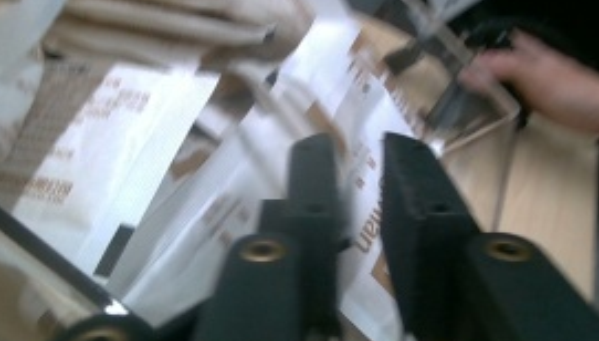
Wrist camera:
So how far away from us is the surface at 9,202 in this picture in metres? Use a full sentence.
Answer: As far as I can tell, the surface at 9,202 is 0.099 meters from the camera.
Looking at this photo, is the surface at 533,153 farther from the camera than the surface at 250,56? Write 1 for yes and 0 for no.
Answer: 1
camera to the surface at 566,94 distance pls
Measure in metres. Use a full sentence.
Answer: The distance from the camera to the surface at 566,94 is 0.388 meters.
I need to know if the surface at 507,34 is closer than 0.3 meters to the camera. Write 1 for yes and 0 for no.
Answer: 0
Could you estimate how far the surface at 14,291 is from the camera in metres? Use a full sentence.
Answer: The camera sees the surface at 14,291 at a depth of 0.104 meters.
